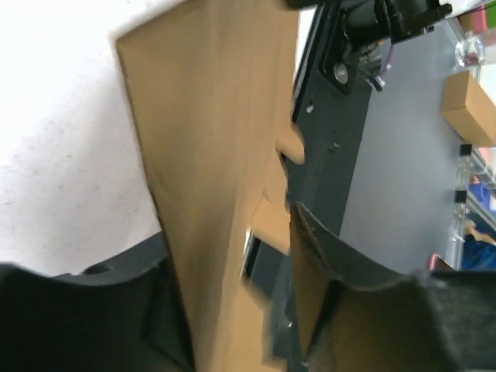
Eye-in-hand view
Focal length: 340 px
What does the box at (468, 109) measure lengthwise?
0.186 metres.

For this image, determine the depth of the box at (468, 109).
0.701 metres.

